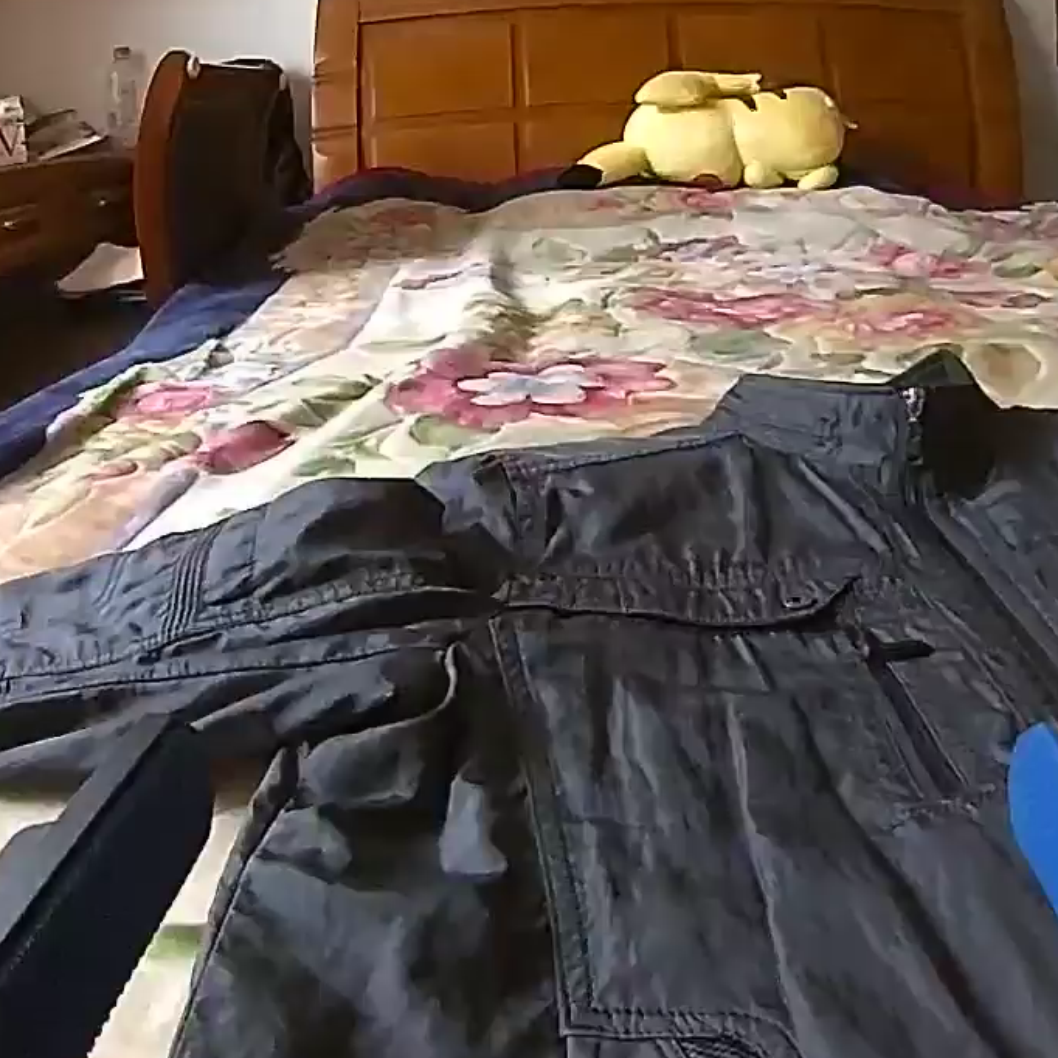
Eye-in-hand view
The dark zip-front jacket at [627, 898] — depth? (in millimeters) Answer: Approximately 233 millimeters.
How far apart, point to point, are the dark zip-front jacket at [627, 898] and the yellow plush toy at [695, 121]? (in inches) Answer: Approximately 59 inches.
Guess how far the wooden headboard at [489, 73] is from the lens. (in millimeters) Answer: Approximately 1759 millimeters.
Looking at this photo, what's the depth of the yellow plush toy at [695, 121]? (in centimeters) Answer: Approximately 156 centimeters.
